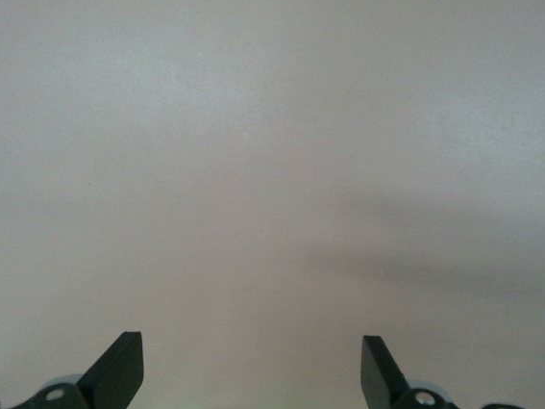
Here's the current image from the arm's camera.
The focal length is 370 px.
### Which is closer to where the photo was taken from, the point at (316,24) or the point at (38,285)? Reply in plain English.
Of the point at (38,285) and the point at (316,24), the one nearer the lens is the point at (316,24).

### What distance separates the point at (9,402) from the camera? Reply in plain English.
From where the picture was taken, the point at (9,402) is about 684 mm away.

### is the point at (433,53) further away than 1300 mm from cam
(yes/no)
No

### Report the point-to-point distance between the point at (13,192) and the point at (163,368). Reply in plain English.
The real-world distance between the point at (13,192) and the point at (163,368) is approximately 391 mm.

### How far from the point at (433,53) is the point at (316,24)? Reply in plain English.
The direct distance between the point at (316,24) and the point at (433,53) works out to 177 mm.

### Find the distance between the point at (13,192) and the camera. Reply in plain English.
From the lens, the point at (13,192) is about 611 mm away.

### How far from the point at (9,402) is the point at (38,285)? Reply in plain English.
The Euclidean distance from the point at (38,285) to the point at (9,402) measures 250 mm.

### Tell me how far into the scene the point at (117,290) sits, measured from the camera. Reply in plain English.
The camera sees the point at (117,290) at a depth of 636 mm.

